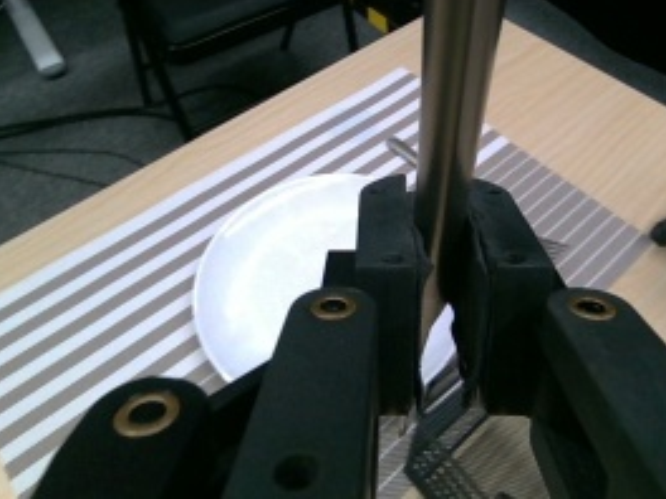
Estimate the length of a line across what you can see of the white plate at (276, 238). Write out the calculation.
Real size ≈ 17.0 cm
Edge pixels: (202, 345), (336, 174)
Size in pixels = √((336 − 202)² + (345 − 174)²) = 217 px
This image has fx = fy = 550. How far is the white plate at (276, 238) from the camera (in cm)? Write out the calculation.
Depth = focal length × real size ÷ size in pixels = 550 × 17.0 ÷ 217 = 43.1 cm
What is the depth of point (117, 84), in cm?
156.6
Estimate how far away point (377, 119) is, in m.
0.530
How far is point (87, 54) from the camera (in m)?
1.652
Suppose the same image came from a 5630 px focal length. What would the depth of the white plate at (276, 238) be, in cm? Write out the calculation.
Depth = focal length × real size ÷ size in pixels = 5630 × 17.0 ÷ 217 = 441.1 cm
